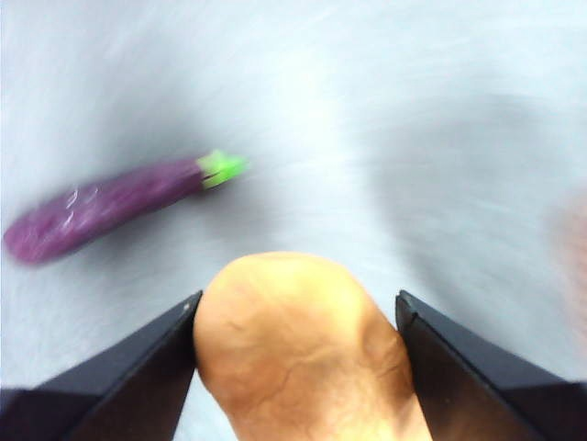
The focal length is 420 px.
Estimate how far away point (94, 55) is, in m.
0.347
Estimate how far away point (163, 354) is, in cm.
10.7
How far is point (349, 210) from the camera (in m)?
0.368
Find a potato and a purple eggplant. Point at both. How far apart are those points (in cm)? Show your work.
Potato: pixel (303, 360), depth ≈ 10.3 cm
Purple eggplant: pixel (84, 213), depth ≈ 28.0 cm
Offset in the image plane ≈ 15.0 cm
Depth offset = 28.0 − 10.3 = 17.7 cm
Straight-line distance = √(offset in the image plane² + depth offset²) = √(15.0² + 17.7²) = 23.2 cm
